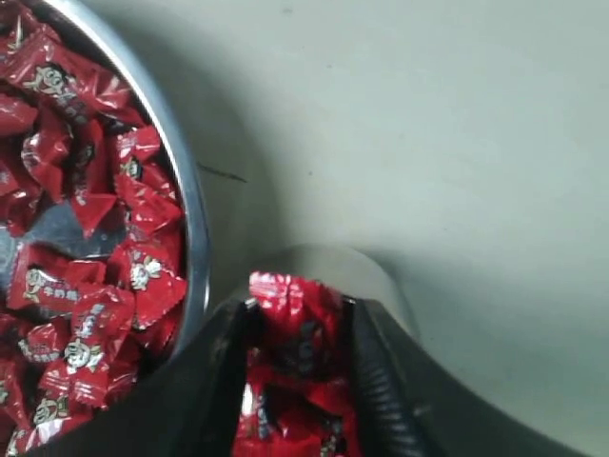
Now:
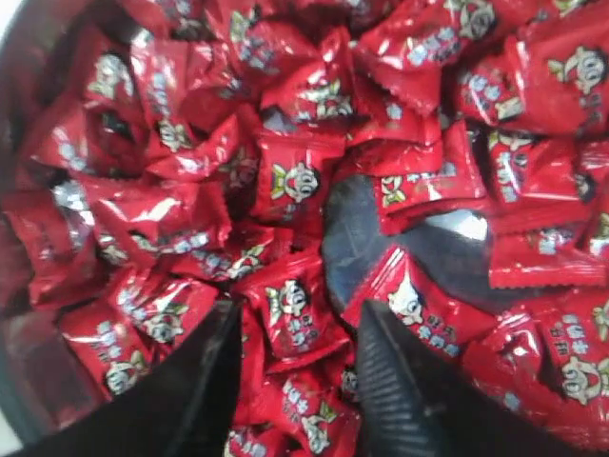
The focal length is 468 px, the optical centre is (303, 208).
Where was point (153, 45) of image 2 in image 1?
out of view
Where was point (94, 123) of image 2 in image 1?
out of view
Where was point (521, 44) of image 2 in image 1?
out of view
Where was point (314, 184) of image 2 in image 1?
out of view
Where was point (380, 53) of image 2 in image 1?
out of view
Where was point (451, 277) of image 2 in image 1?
[68, 247]
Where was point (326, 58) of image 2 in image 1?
out of view
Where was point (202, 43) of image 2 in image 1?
out of view
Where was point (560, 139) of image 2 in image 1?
[47, 130]
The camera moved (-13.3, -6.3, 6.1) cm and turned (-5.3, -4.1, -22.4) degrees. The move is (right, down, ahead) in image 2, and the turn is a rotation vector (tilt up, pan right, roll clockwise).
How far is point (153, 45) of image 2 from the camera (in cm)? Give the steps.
In image 1: out of view, so can't triangulate
Estimated depth ≈ 14.8 cm
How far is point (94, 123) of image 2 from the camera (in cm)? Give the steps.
In image 1: out of view, so can't triangulate
Estimated depth ≈ 15.4 cm
